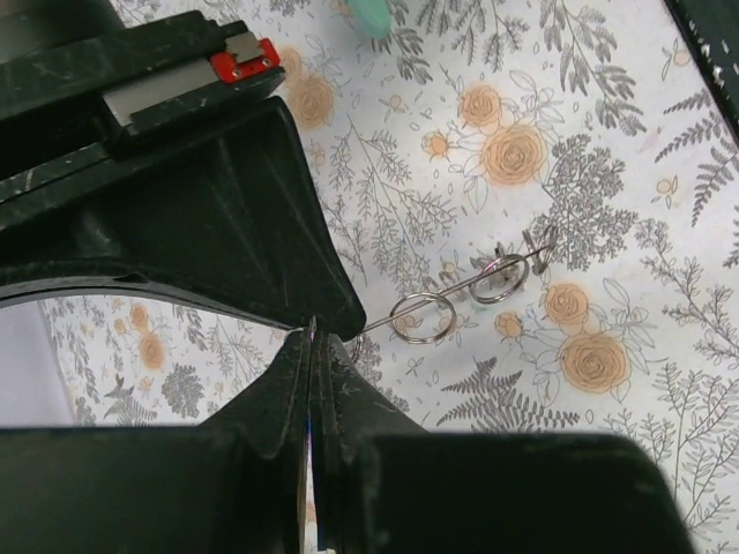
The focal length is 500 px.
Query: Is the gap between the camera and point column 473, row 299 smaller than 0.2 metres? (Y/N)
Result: N
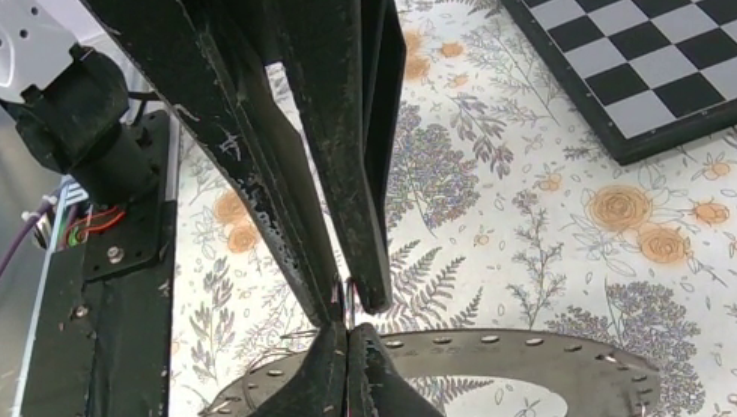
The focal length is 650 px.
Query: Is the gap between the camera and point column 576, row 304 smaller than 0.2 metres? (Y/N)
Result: N
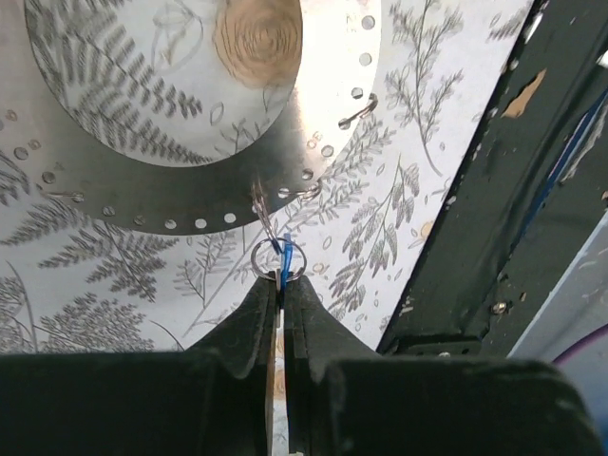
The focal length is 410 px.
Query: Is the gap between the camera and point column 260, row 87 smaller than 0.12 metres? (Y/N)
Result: N
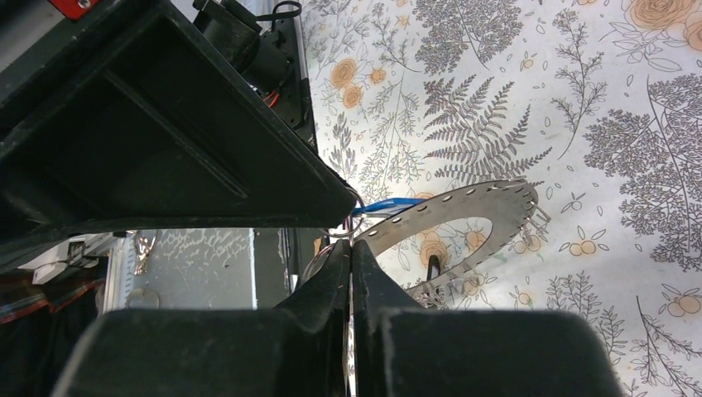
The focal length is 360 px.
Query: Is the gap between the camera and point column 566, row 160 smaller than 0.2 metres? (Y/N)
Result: N
